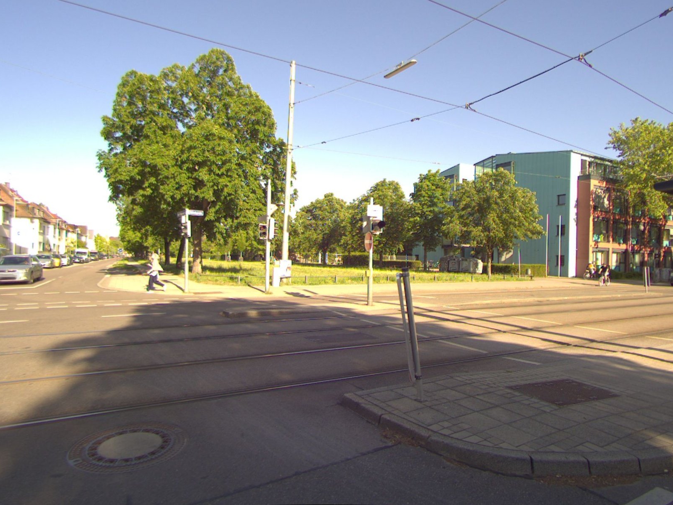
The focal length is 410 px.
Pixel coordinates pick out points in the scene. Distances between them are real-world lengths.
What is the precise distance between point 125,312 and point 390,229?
3955 cm

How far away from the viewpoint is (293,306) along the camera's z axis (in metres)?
11.7

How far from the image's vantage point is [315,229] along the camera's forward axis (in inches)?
2637

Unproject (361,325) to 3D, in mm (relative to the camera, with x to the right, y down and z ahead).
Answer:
(523, 1508, 8879)

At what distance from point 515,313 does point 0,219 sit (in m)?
58.2

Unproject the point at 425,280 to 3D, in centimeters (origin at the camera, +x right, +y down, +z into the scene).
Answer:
(586, 176, 2752)

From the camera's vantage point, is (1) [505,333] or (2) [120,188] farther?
(2) [120,188]

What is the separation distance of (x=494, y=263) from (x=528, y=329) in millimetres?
36512

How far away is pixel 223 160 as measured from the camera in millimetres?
21238

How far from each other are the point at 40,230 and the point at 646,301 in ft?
269

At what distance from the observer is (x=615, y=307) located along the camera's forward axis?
13.8 metres

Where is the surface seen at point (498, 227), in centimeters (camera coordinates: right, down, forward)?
(1312, -195, 3405)

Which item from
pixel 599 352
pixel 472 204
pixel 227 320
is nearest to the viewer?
pixel 599 352

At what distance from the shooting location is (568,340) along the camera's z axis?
26.0 feet

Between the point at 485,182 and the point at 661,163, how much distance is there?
18716 mm

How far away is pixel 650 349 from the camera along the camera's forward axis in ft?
23.5

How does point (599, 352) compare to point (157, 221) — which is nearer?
point (599, 352)

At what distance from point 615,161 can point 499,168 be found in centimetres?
1956

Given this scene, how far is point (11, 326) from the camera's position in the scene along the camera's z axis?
777 centimetres

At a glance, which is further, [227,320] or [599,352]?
[227,320]

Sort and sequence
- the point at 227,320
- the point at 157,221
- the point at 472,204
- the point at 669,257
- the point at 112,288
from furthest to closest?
the point at 669,257 > the point at 472,204 > the point at 157,221 > the point at 112,288 > the point at 227,320

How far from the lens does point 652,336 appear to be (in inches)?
351

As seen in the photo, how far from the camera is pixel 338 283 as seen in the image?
22.7 metres
